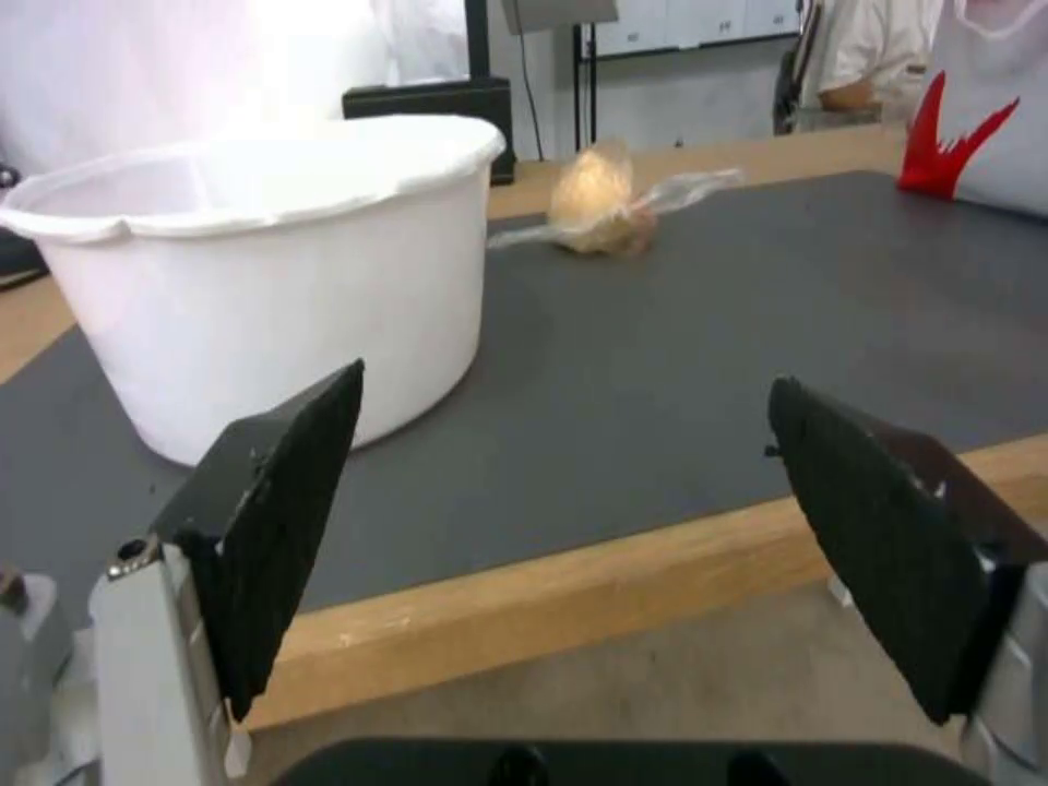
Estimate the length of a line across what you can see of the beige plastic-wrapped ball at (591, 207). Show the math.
Real span ≈ 6.7 cm
Opposite edges: (552, 223), (632, 191)
Span in pixels = √((632 − 552)² + (223 − 191)²) = 86 px
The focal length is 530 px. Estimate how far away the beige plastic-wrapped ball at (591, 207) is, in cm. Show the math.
Depth = focal length × real span / span in pixels = 530 × 6.7 / 86 = 41.3 cm
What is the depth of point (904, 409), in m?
0.249
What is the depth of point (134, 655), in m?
0.063
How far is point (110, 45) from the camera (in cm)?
64.6
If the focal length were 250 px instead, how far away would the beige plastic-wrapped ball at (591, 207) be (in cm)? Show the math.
Depth = focal length × real span / span in pixels = 250 × 6.7 / 86 = 19.5 cm
